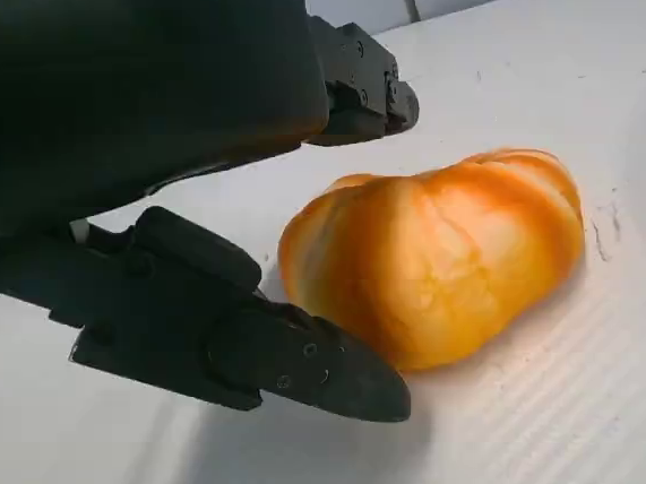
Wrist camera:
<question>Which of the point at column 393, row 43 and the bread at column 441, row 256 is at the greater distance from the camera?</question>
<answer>point at column 393, row 43</answer>
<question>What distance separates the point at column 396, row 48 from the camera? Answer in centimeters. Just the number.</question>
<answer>38.3</answer>
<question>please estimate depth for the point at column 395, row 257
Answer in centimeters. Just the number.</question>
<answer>12.6</answer>
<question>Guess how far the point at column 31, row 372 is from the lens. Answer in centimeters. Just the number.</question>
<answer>24.2</answer>
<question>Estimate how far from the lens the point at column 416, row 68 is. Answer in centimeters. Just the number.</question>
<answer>33.0</answer>
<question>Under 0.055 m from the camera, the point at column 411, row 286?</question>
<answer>no</answer>
